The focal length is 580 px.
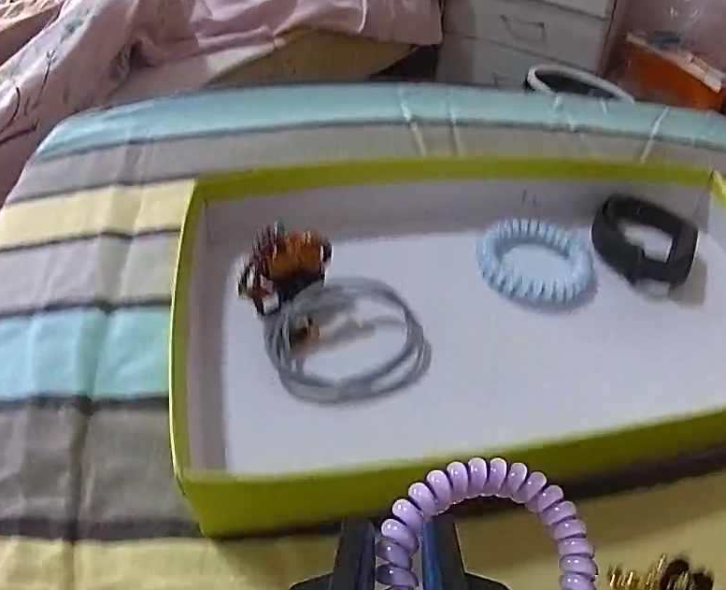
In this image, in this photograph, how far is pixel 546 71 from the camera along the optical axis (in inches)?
45.63

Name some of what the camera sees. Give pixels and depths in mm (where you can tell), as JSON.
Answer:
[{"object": "lime green tray", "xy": [502, 369], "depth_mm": 207}, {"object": "black band", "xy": [647, 240]}, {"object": "purple coil hair tie", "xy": [503, 525]}, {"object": "blue coil", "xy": [535, 264], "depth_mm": 255}]

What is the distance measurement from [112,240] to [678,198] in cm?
30.1

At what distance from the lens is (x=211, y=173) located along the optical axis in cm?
31.0

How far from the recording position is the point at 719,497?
17.0 centimetres

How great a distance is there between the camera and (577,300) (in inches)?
9.36

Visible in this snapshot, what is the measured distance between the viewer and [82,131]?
353 millimetres

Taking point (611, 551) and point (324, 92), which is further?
point (324, 92)

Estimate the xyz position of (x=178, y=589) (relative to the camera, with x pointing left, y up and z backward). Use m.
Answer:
(0.055, -0.082, -0.143)

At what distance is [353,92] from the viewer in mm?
385

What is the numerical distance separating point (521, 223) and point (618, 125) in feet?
0.614

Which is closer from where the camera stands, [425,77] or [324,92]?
[324,92]

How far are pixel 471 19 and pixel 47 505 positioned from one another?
134.4 cm

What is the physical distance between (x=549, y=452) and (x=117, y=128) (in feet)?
1.104

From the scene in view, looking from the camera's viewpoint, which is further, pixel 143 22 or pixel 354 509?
pixel 143 22

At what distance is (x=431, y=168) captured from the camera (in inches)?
10.38

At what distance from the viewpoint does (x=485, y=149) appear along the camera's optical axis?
0.338m

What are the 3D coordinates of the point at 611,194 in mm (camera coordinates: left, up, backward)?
(-130, 57, -283)
